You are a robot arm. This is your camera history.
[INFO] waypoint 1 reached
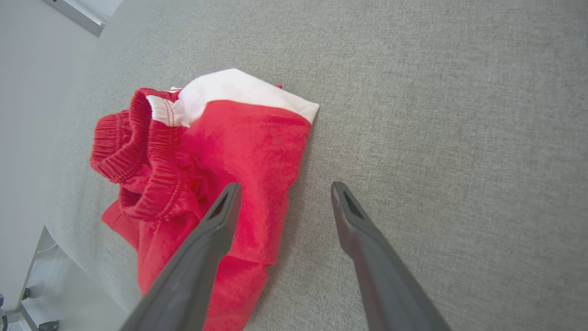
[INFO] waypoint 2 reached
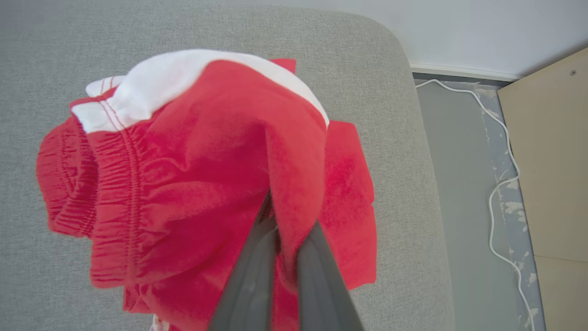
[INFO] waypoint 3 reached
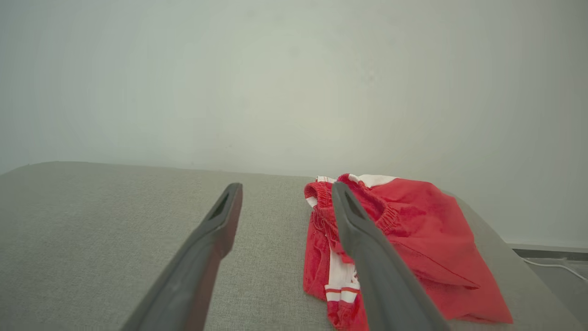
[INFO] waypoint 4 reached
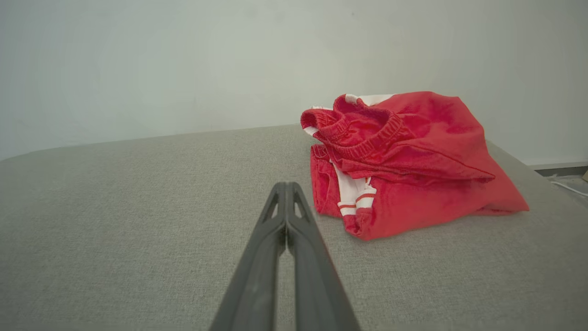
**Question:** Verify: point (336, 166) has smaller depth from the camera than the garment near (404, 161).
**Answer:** No

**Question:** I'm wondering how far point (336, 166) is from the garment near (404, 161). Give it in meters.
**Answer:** I get 0.075 meters.

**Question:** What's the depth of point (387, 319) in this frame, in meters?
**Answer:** Depth: 0.160 meters.

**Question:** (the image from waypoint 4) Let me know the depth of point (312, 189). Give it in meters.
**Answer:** The camera is 0.259 meters from point (312, 189).

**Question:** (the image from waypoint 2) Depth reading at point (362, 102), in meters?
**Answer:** 0.276 meters, roughly.

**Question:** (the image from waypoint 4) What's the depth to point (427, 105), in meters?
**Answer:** 0.276 meters, roughly.

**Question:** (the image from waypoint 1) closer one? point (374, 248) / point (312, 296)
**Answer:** Looks like point (374, 248).

